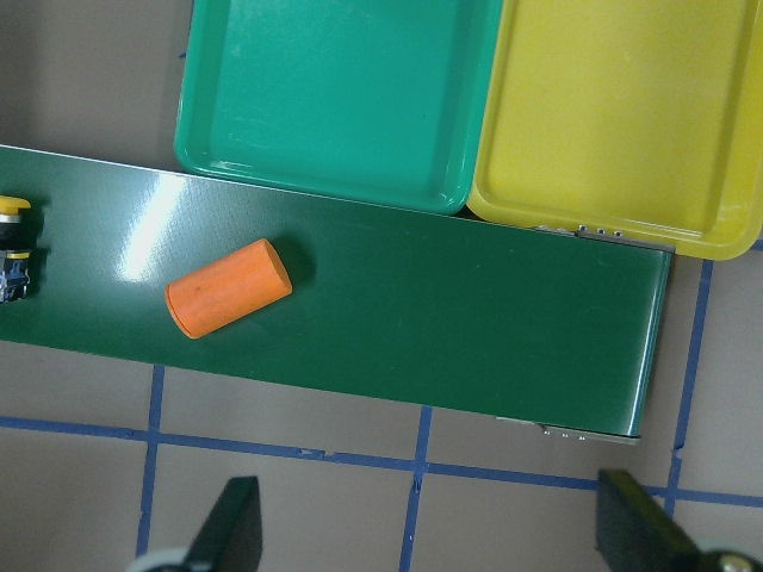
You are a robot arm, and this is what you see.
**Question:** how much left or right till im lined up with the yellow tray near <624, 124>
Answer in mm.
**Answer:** It's 200 millimeters to the right.

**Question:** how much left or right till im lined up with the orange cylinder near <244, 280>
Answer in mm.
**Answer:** It's 114 millimeters to the left.

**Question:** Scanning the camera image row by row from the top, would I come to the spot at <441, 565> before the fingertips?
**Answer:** No.

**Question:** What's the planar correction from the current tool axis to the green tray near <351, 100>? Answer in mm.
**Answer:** Go 42 millimeters to the left and 183 millimeters up.

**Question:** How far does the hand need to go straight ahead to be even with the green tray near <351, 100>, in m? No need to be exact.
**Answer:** That'd be 0.35 meters.

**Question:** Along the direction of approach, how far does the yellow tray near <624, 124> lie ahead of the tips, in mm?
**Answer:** The yellow tray near <624, 124> is 352 millimeters ahead.

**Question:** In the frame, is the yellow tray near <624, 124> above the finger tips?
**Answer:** Yes.

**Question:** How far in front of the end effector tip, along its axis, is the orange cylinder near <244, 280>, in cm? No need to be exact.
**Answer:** The orange cylinder near <244, 280>: 25 centimeters.

